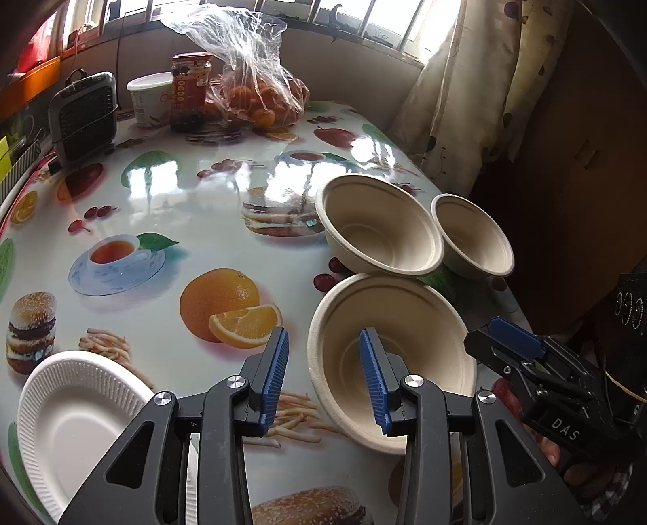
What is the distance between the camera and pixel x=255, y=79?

about 31.6 centimetres

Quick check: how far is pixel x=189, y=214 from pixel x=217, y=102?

about 25.5 centimetres

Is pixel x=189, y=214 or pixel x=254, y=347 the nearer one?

pixel x=254, y=347

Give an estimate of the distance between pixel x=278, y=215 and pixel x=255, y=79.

about 27.9 centimetres

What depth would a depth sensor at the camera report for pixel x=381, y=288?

about 18.3 centimetres

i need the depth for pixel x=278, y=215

about 25.2 centimetres

